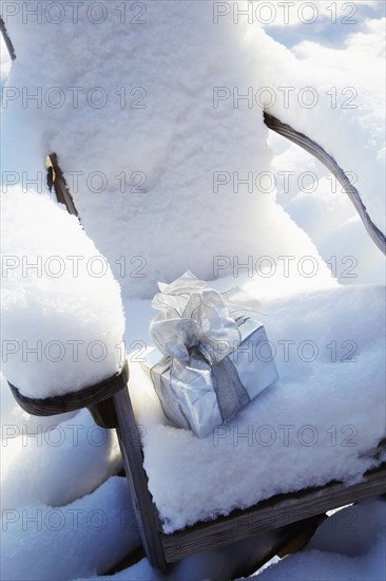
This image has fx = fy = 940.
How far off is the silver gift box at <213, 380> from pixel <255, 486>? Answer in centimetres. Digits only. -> 14.1
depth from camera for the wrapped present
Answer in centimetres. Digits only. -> 119.4
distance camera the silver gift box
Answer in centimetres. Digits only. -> 117.1
